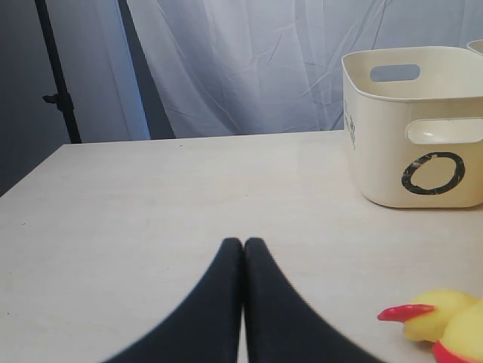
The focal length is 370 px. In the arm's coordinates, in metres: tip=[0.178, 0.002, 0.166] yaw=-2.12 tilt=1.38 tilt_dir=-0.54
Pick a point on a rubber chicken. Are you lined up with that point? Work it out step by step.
Rubber chicken: at (445, 318)
Going straight down, the gripper lands: below the image
Error right in the image ≈ 0.133 m
Error up in the image ≈ 0.084 m
Image right, in the arm's axes = (cos(yaw), sin(yaw)) = (cos(-2.12), sin(-2.12)) = (-0.522, -0.853)
Image up, in the arm's axes = (-sin(yaw), cos(yaw)) = (0.853, -0.522)
Move = error right × image right + error up × image up = 0.133 × (-0.522, -0.853) + 0.084 × (0.853, -0.522) = (0.002, -0.157) m
Goal = tip + move = (0.178, 0.002) + (0.002, -0.157) = (0.180, -0.155) m
Distance to move = √(0.002² + (-0.157)²) = 0.157 m
Lined up (within 0.02 m)? 0.157 ≥ 0.02, so no
